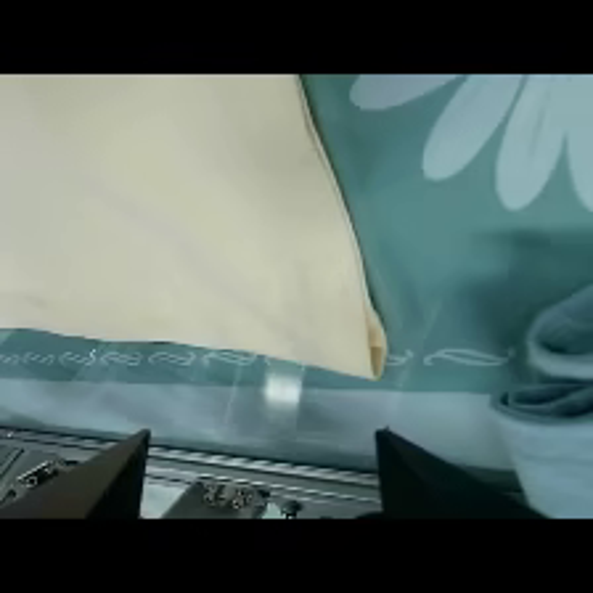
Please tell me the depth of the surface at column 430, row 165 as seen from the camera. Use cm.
17.5 cm
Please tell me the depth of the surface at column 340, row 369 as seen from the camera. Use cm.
26.0 cm
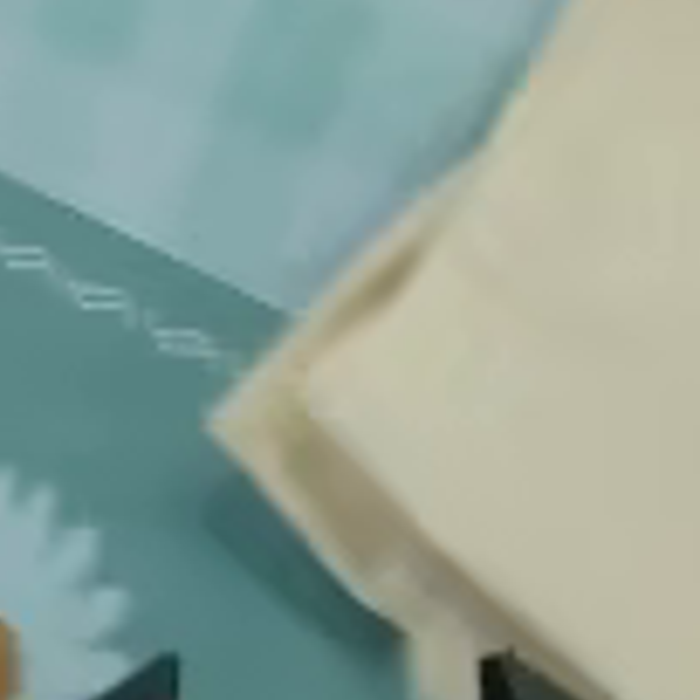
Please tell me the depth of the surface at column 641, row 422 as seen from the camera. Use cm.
29.4 cm
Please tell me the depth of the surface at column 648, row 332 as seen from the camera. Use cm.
30.0 cm
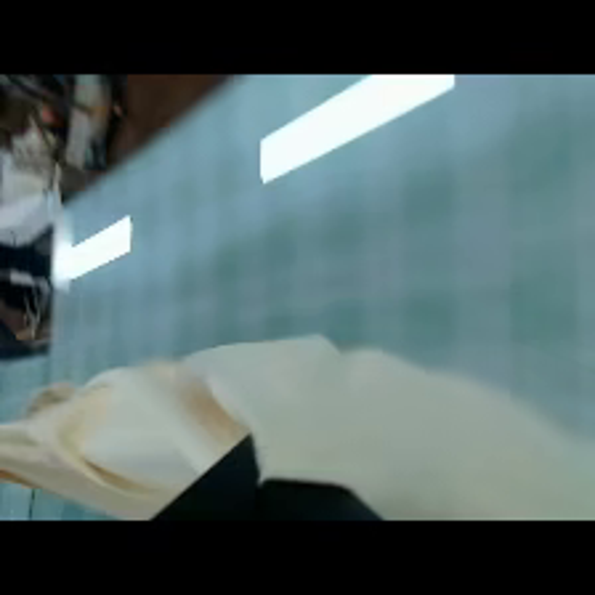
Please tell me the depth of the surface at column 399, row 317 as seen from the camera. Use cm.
40.4 cm
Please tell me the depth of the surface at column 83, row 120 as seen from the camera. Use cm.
238.9 cm
